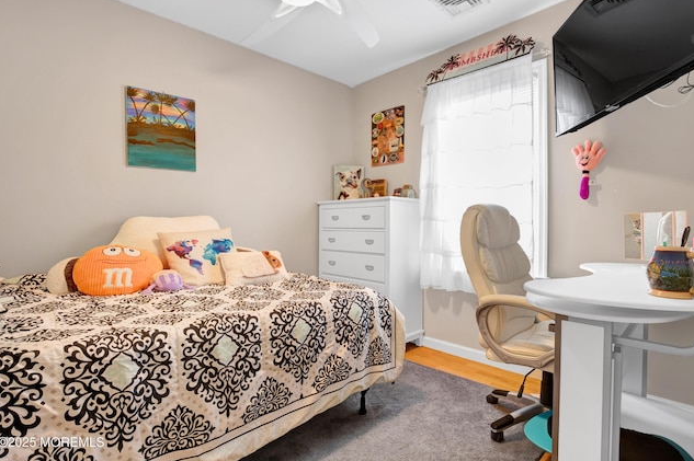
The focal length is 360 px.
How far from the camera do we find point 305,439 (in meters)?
1.78

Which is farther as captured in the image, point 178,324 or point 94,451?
point 178,324

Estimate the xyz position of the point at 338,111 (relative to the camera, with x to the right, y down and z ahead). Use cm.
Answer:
(-9, -127, 385)

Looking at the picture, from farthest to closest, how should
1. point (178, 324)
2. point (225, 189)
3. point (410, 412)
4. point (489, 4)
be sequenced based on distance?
point (225, 189)
point (489, 4)
point (410, 412)
point (178, 324)

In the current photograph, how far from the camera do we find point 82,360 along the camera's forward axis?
111cm

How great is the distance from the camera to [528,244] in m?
2.54

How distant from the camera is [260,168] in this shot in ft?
10.7

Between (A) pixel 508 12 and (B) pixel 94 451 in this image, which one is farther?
(A) pixel 508 12

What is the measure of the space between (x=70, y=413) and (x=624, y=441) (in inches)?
77.0

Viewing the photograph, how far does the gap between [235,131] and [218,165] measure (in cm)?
34

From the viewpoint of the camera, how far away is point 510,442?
176cm

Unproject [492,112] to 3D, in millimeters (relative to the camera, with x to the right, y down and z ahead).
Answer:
(1094, -888, 2716)

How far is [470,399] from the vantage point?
2.21 meters

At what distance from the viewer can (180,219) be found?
259cm

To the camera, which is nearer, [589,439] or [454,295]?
[589,439]

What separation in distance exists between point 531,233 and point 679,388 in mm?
1141

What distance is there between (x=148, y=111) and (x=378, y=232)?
1947 millimetres

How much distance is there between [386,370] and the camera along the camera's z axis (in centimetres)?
205

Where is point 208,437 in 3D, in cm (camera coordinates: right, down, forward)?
(-51, 76, 134)

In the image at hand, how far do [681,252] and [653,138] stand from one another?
1.46 m

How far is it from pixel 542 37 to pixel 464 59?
0.57 meters

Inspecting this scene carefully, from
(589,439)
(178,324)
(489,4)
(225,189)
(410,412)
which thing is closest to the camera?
(589,439)

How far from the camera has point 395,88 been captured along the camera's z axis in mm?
3513
